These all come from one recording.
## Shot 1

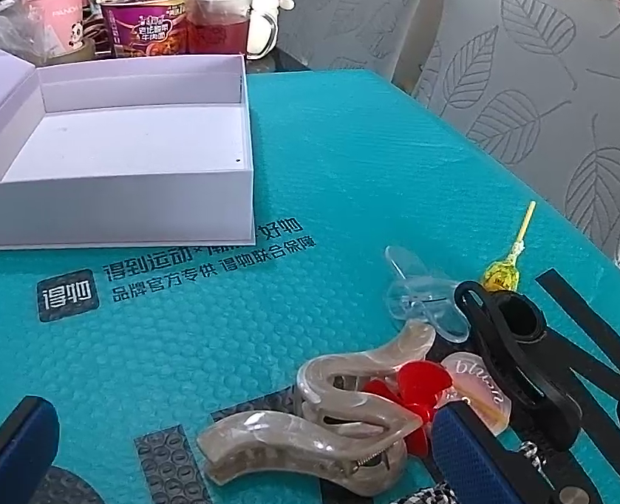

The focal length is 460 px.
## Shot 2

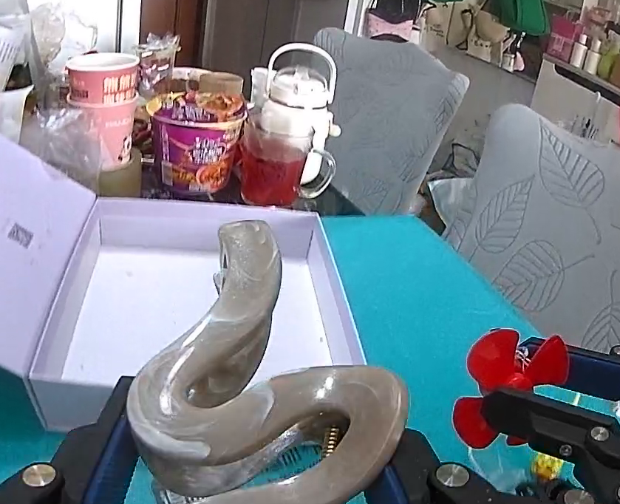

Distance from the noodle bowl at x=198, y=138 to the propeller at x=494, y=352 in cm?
45.5

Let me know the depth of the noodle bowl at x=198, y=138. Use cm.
52.5

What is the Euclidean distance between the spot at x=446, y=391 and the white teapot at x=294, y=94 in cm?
40.7

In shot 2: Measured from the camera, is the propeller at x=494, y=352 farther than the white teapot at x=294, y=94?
No

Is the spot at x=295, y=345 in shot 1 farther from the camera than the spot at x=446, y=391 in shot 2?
No

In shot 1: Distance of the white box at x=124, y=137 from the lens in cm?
38.3

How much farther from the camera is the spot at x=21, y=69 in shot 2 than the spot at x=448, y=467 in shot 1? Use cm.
38.6

